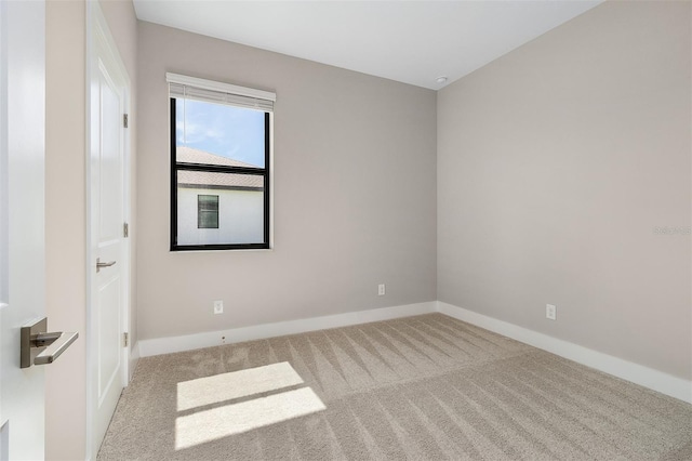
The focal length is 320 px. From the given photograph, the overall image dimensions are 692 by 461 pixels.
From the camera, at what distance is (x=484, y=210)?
3.51m

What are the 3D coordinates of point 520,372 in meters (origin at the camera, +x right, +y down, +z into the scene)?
(1.34, 1.09, 2.48)

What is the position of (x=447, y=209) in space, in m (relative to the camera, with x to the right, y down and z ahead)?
(1.25, -0.26, 3.99)

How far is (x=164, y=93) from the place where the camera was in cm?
277

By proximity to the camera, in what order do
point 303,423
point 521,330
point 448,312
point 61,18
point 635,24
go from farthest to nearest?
point 448,312 → point 521,330 → point 635,24 → point 303,423 → point 61,18

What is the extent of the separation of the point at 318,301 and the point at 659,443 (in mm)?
2632

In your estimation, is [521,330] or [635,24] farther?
[521,330]

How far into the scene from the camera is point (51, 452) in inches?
42.8

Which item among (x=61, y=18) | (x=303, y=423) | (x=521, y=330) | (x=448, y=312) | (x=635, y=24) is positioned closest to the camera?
(x=61, y=18)

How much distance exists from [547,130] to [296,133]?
2346 millimetres

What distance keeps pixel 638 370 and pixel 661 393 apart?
0.55 ft

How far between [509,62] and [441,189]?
4.92 feet

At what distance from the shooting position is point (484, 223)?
11.5 ft

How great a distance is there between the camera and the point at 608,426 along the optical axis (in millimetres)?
1828

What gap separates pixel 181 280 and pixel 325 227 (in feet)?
4.81

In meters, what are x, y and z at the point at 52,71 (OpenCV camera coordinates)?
(-1.00, -0.54, 1.10)

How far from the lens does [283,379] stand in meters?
2.38

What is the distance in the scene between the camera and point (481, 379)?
2383 mm

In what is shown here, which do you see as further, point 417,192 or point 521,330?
point 417,192

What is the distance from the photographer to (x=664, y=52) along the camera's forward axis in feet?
7.16

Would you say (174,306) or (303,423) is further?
(174,306)

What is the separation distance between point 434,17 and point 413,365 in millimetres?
2856

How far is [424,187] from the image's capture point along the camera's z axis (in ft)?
13.2
